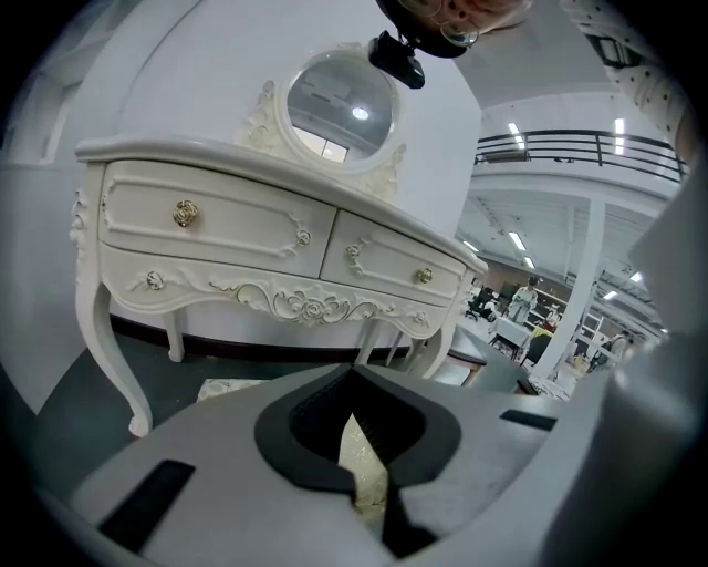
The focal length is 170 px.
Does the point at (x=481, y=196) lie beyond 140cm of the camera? yes
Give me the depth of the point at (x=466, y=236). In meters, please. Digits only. 5.079
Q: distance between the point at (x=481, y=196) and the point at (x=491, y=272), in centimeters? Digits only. 370.0
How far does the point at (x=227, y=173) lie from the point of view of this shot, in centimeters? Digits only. 16.0
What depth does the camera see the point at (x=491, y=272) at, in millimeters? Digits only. 5126
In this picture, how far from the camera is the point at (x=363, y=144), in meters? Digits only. 0.568
